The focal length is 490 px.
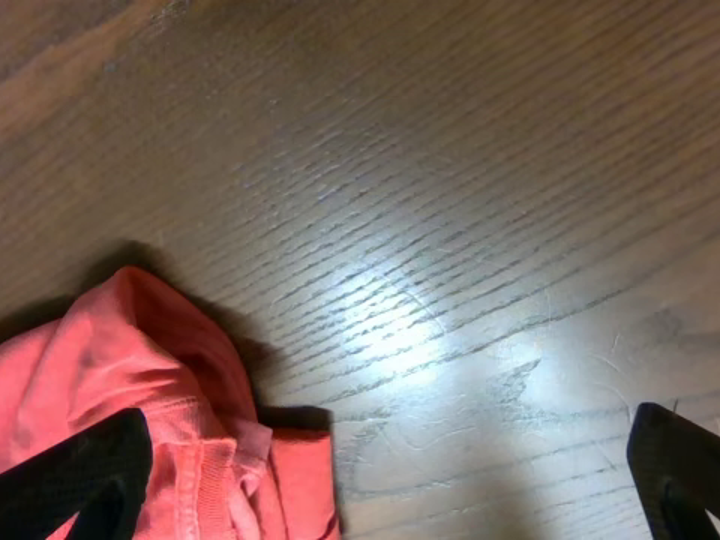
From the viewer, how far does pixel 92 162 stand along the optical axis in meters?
0.19

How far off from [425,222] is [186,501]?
149 millimetres

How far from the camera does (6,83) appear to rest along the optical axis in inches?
7.03

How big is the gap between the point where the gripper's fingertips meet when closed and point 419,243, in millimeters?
106

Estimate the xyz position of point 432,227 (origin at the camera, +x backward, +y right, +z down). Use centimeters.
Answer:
(-18.5, 2.8, -1.6)

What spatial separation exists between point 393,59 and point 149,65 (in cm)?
8.4

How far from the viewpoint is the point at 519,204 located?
0.584 ft

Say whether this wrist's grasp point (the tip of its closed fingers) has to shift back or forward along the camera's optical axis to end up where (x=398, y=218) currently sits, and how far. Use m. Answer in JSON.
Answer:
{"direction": "forward", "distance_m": 0.091}

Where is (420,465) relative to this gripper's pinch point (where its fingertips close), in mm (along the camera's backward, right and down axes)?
(-144, 25, 62)

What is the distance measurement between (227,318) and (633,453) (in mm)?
164

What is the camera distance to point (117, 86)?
17.5cm

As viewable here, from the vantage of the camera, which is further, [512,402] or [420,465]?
[420,465]

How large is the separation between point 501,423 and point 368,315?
83 mm

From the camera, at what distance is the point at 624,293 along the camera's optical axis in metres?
0.19

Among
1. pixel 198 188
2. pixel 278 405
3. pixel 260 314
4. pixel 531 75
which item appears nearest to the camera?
pixel 531 75

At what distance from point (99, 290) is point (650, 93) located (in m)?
0.21

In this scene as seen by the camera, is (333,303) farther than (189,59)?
Yes

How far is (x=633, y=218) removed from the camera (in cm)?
17.6

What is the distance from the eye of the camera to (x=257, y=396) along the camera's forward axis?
230 millimetres

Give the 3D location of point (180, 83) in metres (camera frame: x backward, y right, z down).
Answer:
(-0.172, -0.062, -0.065)

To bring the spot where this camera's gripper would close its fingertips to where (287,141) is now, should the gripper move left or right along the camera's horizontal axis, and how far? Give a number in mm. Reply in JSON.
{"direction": "left", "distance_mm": 31}

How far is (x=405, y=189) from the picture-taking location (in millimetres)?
180

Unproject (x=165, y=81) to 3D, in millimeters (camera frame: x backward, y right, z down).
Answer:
(-173, -68, -66)

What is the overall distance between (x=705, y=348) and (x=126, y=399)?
0.774ft

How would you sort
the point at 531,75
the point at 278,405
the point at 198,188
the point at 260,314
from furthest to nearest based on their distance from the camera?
the point at 278,405 > the point at 260,314 > the point at 198,188 > the point at 531,75

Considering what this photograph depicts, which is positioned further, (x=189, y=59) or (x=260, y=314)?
(x=260, y=314)

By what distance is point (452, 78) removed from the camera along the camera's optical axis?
16.2cm
